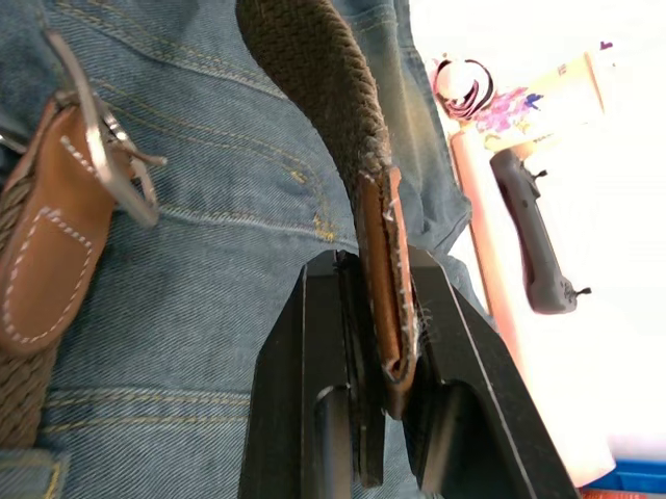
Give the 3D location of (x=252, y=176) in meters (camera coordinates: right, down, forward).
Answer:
(-0.033, -0.027, 0.172)

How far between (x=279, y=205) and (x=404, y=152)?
0.17 meters

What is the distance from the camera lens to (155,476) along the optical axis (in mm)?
112

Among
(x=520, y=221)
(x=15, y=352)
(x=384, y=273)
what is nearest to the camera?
(x=384, y=273)

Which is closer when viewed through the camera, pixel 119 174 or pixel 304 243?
pixel 119 174

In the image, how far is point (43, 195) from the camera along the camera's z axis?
9.0cm

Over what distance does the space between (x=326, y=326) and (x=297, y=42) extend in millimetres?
71

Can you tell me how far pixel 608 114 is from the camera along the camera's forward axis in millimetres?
496

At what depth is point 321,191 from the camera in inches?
8.27

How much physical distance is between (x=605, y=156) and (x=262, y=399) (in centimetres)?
59.9

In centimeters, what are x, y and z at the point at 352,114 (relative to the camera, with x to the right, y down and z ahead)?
(0.4, -2.4, 7.9)

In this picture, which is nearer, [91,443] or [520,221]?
[91,443]

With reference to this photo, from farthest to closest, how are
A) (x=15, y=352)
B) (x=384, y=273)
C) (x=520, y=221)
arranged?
(x=520, y=221) > (x=15, y=352) > (x=384, y=273)

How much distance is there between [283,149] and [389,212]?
140mm

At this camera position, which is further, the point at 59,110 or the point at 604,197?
the point at 604,197

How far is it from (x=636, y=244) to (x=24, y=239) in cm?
58.9

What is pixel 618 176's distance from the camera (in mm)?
504

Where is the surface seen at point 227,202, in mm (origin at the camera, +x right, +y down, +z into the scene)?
(-40, -15, 157)

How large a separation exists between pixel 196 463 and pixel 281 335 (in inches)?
3.32

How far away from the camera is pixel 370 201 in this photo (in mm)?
63

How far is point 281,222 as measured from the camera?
0.586 ft

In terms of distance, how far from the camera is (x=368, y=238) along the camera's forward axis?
6.3 centimetres

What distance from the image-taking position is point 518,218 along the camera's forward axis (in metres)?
0.48
